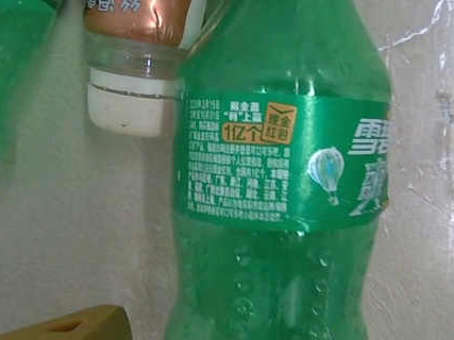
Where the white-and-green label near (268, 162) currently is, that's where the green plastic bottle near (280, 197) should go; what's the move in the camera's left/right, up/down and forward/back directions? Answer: 0.3 cm left, then 0.8 cm up, then 0.1 cm back
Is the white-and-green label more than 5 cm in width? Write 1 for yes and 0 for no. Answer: 0
